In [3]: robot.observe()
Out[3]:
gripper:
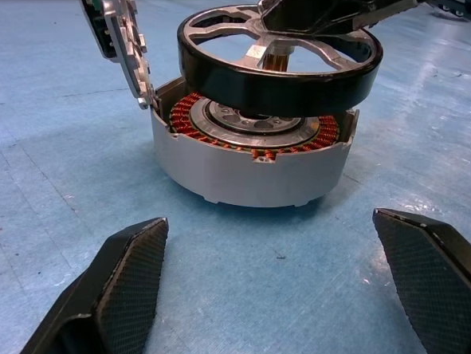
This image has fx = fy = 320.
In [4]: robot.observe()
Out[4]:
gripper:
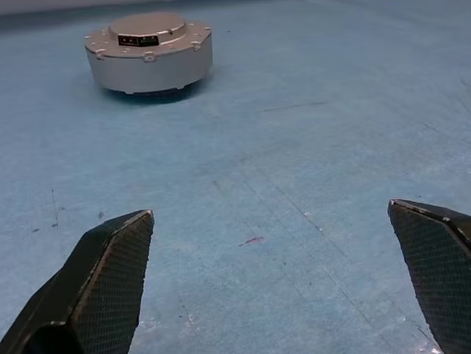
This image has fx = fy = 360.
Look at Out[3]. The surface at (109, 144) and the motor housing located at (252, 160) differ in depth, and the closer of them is the motor housing located at (252, 160).
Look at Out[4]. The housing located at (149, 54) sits twenty-four centimetres from the camera.
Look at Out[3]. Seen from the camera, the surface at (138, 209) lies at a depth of thirteen centimetres.
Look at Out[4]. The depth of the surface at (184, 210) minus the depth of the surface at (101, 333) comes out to ten centimetres.
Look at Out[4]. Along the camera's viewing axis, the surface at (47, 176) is twenty centimetres out.
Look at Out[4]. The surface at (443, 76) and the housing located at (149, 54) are twenty-four centimetres apart.
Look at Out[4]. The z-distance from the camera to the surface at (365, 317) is thirteen centimetres.
